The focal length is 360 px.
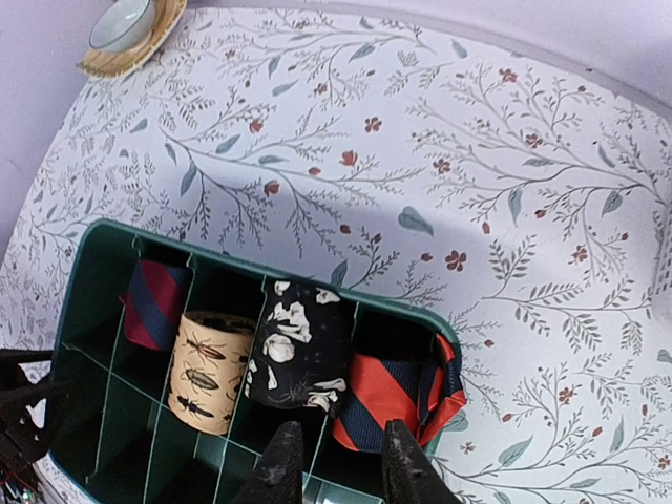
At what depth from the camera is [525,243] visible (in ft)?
0.85

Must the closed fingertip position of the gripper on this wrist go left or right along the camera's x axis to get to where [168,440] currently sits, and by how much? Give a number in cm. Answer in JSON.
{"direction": "left", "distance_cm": 13.4}

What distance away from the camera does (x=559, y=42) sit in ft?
0.91

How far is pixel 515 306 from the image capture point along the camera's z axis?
0.25 m

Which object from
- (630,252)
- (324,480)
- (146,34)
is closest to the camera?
(324,480)

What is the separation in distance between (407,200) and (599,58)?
26.4 cm

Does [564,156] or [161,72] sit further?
[161,72]

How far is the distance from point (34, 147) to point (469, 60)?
68.0 centimetres

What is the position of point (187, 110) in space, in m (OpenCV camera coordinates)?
(-0.173, -0.160, 0.367)

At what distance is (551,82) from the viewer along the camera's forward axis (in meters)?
0.28

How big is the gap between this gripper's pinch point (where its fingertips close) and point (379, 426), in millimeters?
105

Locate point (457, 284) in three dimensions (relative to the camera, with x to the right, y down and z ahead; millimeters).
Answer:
(92, 26, 264)

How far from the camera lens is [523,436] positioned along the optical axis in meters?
0.23

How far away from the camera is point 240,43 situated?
14.79 inches

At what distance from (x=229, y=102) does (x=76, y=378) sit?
320mm

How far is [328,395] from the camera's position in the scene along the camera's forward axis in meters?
0.18

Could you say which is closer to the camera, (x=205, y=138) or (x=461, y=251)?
(x=461, y=251)

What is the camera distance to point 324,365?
18.2 cm

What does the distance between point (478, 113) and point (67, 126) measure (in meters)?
0.58

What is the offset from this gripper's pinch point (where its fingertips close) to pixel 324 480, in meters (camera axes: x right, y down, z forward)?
(-0.009, 0.087, 0.093)

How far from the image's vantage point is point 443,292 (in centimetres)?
26.5

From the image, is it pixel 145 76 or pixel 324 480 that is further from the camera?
pixel 145 76

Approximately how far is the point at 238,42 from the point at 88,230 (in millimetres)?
282

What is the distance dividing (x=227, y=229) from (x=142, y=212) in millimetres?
117

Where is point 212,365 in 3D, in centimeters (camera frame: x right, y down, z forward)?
(-7.8, 7.2, 20.5)

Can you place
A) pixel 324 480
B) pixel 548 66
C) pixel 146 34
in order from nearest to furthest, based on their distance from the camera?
pixel 324 480, pixel 548 66, pixel 146 34

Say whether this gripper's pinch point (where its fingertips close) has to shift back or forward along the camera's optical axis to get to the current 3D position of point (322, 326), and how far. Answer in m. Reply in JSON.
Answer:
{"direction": "forward", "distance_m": 0.093}
